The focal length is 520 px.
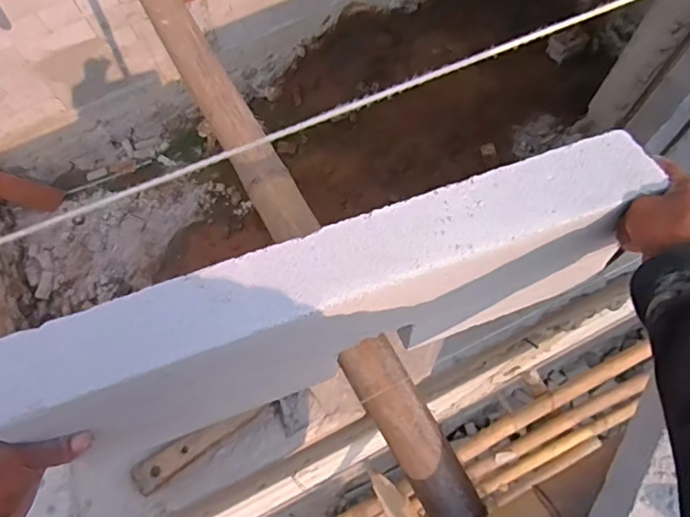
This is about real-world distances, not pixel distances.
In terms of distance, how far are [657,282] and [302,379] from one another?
1.126ft

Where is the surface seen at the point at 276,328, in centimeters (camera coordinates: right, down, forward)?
(-5.4, 5.6, 41.3)

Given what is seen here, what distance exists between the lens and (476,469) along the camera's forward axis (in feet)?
6.50

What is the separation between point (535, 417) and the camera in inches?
79.34

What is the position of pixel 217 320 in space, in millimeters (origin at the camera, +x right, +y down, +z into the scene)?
(-101, 49, 408)

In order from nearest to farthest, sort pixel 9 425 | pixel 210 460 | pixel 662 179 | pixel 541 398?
1. pixel 9 425
2. pixel 662 179
3. pixel 210 460
4. pixel 541 398

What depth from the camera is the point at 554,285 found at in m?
0.59

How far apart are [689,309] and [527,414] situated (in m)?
1.84

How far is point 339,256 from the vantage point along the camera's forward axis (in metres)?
0.43

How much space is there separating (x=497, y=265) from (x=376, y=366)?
21.9cm

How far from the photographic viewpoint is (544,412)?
78.97 inches

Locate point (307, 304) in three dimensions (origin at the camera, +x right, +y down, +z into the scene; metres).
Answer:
(-0.030, 0.037, 0.414)

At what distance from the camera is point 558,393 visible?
2.03m

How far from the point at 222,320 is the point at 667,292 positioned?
334 millimetres

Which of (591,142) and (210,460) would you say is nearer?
(591,142)

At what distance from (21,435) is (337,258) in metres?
0.28

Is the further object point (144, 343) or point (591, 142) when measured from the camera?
point (591, 142)

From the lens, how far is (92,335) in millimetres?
407

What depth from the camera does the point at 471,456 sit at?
203.3 centimetres

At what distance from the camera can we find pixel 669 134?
0.71 metres

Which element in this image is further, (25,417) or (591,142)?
(591,142)

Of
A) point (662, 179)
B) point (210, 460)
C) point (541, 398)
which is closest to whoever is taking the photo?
point (662, 179)

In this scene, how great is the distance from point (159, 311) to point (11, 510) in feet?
0.62
